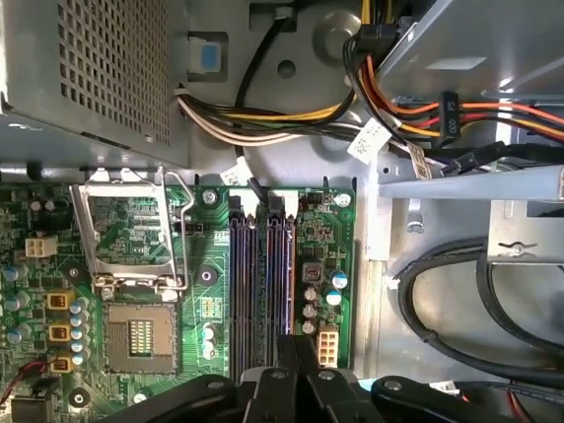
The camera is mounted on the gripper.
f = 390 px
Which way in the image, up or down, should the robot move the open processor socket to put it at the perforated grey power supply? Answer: up
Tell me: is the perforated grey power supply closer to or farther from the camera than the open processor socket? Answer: closer
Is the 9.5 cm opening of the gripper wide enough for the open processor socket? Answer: yes
